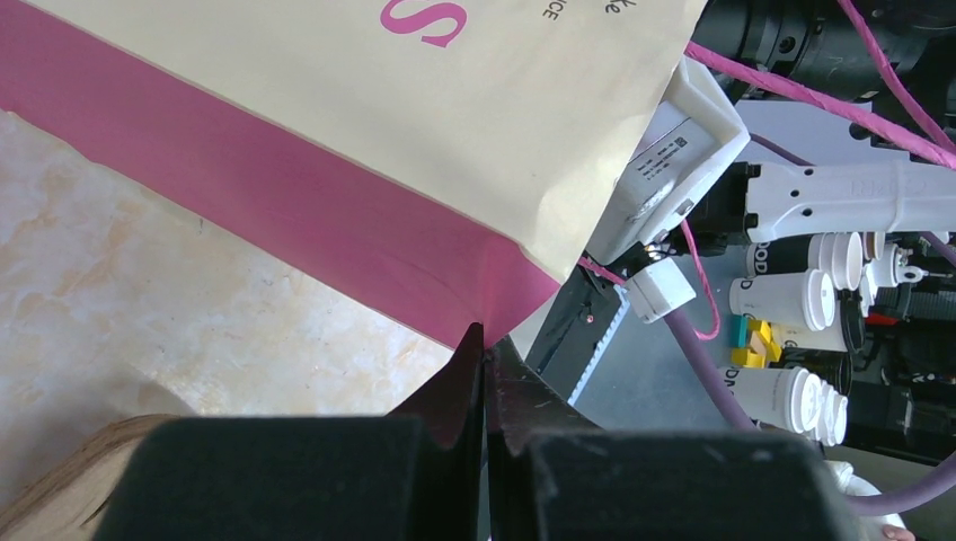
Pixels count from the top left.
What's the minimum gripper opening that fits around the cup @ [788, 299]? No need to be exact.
7 cm
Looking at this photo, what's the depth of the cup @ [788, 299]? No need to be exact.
70 cm
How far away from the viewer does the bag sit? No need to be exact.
10 cm
